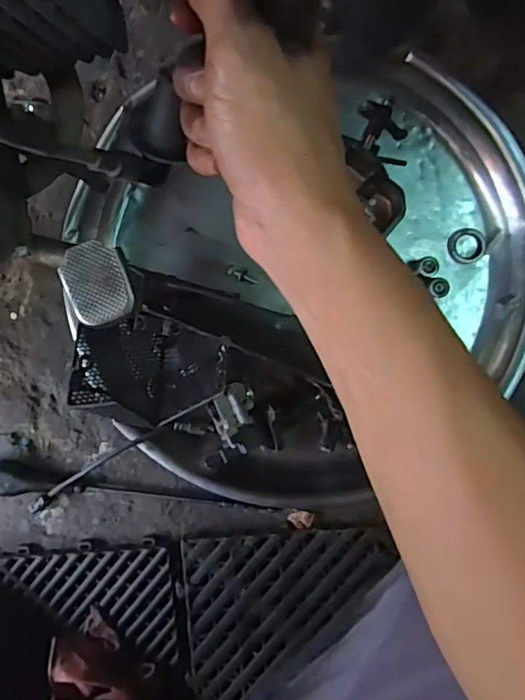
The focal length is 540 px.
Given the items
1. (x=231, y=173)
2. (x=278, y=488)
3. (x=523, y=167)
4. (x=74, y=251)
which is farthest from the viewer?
(x=278, y=488)

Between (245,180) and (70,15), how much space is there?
12.3cm

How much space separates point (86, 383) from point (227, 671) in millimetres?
349

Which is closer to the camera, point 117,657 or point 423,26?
point 423,26

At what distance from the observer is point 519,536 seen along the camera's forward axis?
200 millimetres

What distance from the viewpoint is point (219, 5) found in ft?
0.646

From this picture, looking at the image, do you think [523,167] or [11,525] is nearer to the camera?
[523,167]

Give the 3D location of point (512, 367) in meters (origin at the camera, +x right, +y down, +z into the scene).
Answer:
(0.247, 0.017, 0.542)

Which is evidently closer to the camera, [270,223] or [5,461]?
[270,223]

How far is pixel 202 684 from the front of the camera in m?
0.603

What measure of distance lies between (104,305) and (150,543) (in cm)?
37.1

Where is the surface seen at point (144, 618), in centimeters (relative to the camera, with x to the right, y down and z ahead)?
(-13.0, 29.3, 60.4)

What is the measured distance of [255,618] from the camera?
59.7cm

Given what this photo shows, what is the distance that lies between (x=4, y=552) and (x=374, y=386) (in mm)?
567

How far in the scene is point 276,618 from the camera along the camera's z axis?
0.598 m

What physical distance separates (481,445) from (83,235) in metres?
0.473

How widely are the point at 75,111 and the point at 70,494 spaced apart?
0.429m

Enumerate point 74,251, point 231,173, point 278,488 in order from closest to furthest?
point 231,173, point 74,251, point 278,488

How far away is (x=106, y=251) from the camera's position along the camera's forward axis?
0.316 meters

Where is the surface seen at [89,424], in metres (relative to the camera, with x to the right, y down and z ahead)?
(-0.196, 0.083, 0.607)

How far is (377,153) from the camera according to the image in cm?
55.9

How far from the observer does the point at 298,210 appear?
205 mm

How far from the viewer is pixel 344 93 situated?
0.560m
